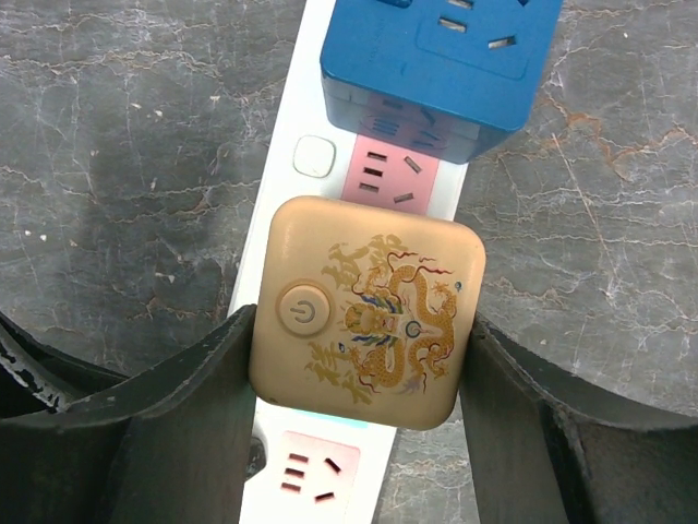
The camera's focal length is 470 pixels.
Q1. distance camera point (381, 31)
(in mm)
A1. Roughly 126 millimeters from the viewpoint.

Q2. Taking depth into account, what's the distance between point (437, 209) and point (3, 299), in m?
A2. Approximately 0.200 meters.

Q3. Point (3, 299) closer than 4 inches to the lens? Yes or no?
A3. no

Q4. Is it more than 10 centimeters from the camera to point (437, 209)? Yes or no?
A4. yes

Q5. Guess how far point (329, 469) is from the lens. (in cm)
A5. The depth is 19.3 centimeters.

